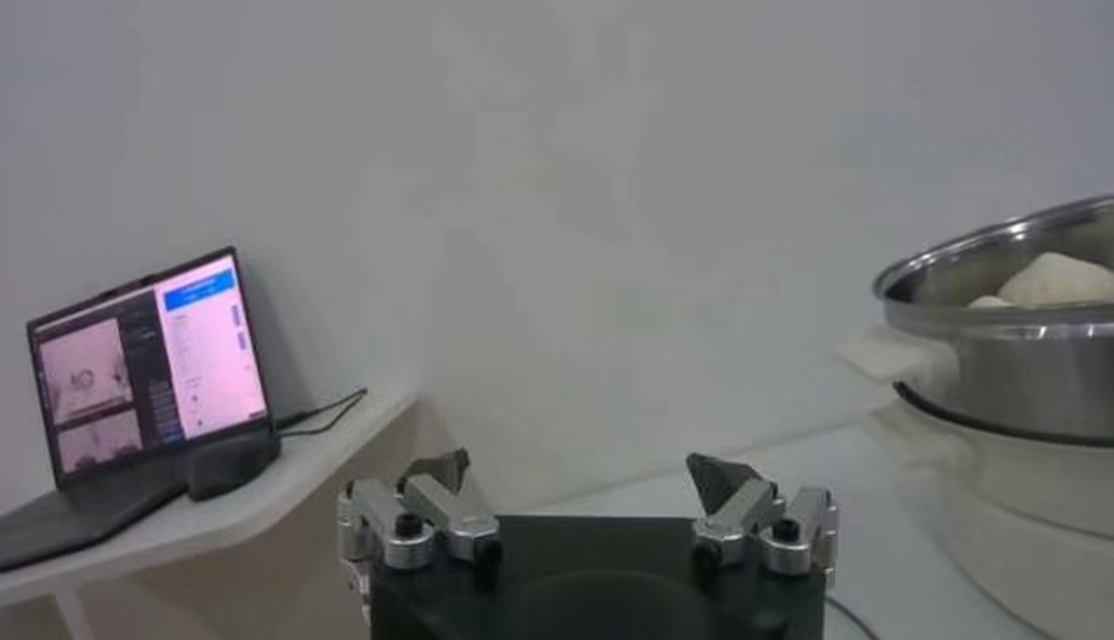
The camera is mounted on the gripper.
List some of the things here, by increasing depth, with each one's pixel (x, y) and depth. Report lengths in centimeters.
- white electric steamer pot: [999, 425]; 30.9 cm
- white steamed bun: [1052, 279]; 40.5 cm
- black laptop: [133, 376]; 77.5 cm

